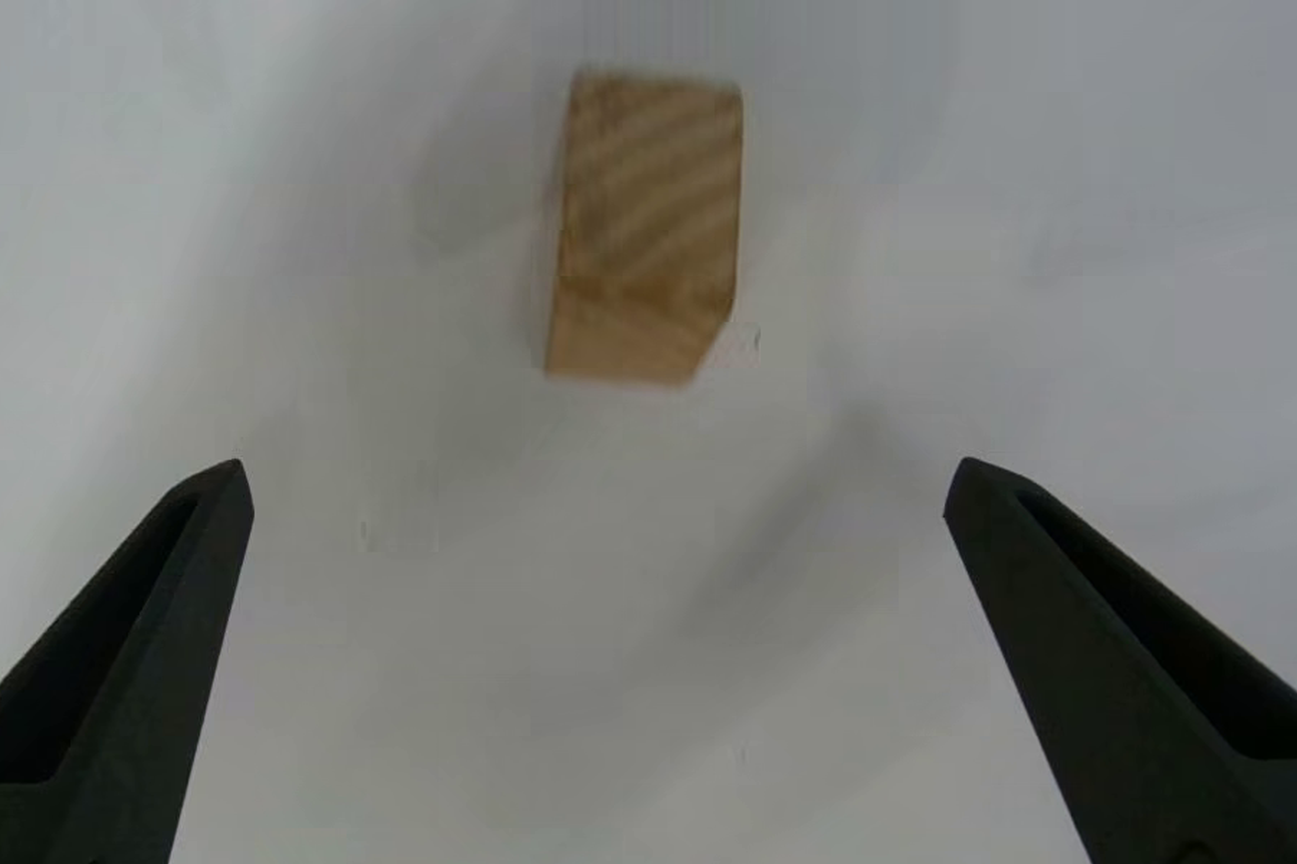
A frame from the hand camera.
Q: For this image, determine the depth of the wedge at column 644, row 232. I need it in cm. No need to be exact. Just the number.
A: 13
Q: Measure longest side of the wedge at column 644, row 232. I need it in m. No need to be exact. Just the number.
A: 0.05
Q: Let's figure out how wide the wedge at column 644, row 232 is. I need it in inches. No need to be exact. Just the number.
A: 1
